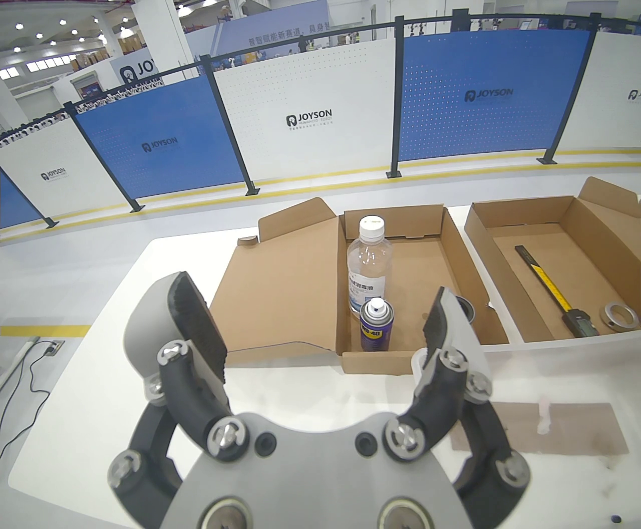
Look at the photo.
(1) Which has more distance from the camera: the spray can near (377, 323) or the point at (328, 179)?
Solution: The point at (328, 179)
(2) Which has more distance from the camera: the point at (372, 70) or the point at (298, 258)?
Solution: The point at (372, 70)
(3) Which has more distance from the camera: the point at (568, 177) or the point at (498, 465)?
Solution: The point at (568, 177)
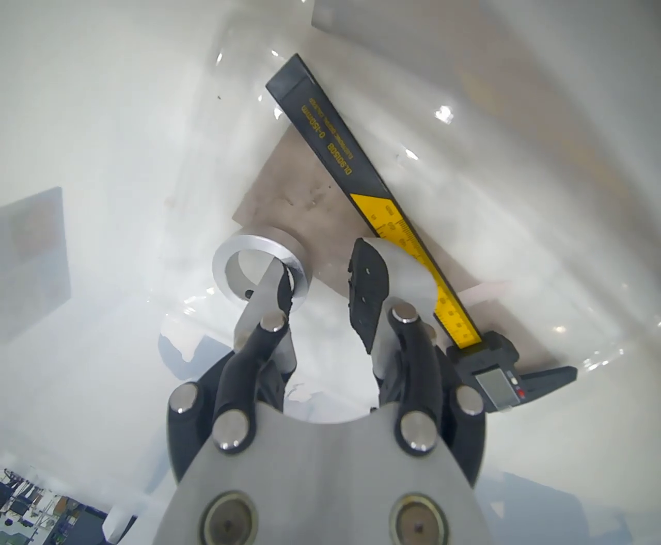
(4) Which has more distance from the camera: the point at (554, 66) or the point at (165, 133)?
Solution: The point at (165, 133)
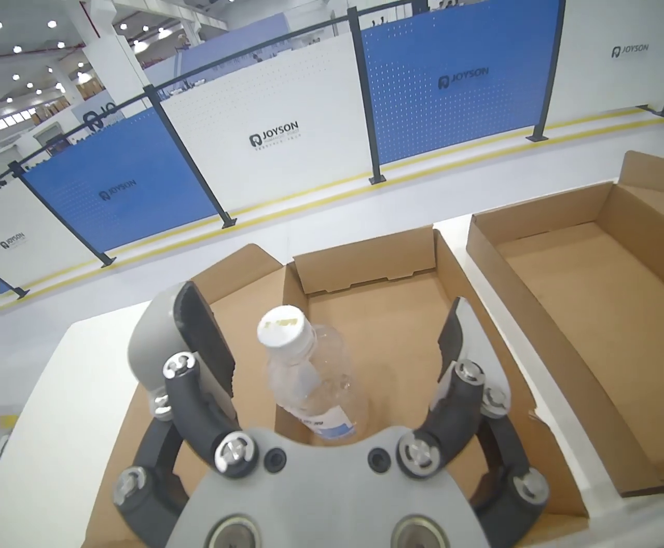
(5) Which has more distance from the camera: the point at (391, 186) or the point at (202, 444)?
Solution: The point at (391, 186)
